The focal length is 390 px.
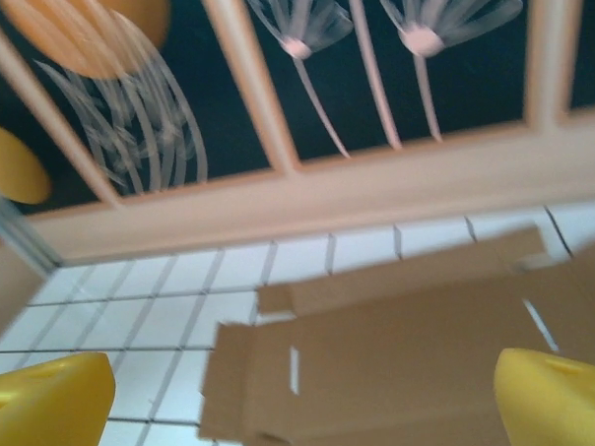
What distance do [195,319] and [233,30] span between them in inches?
15.69

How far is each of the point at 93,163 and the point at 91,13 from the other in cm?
25.2

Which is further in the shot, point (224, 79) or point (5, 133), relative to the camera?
point (5, 133)

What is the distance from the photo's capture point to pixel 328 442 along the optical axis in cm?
38.2

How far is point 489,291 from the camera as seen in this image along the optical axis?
1.489 feet

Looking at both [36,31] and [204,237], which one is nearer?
[36,31]

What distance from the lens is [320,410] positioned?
16.13 inches

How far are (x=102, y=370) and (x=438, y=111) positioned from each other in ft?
1.667

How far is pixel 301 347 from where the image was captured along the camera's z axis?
47.8cm

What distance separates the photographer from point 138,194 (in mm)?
691

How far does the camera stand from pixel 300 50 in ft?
1.590

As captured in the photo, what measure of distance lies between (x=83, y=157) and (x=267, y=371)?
1.573 feet

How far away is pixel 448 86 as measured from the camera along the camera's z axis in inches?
19.04

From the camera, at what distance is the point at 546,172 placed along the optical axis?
0.532 meters

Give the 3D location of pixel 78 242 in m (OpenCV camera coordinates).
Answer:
(-0.462, 0.042, 0.810)

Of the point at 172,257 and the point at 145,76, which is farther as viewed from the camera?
the point at 172,257

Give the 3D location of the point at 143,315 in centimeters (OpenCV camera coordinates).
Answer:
(-24.7, 14.8, 61.6)

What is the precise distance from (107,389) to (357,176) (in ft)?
1.731

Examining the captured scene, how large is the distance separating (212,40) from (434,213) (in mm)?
392

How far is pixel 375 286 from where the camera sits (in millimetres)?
514

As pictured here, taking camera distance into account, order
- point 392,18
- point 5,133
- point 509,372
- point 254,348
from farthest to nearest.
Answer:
point 5,133 → point 254,348 → point 392,18 → point 509,372

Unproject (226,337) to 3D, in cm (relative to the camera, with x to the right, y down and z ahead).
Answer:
(-9.7, 15.6, 52.7)

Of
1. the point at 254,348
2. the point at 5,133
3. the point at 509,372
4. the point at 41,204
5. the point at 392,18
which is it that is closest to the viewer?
the point at 509,372
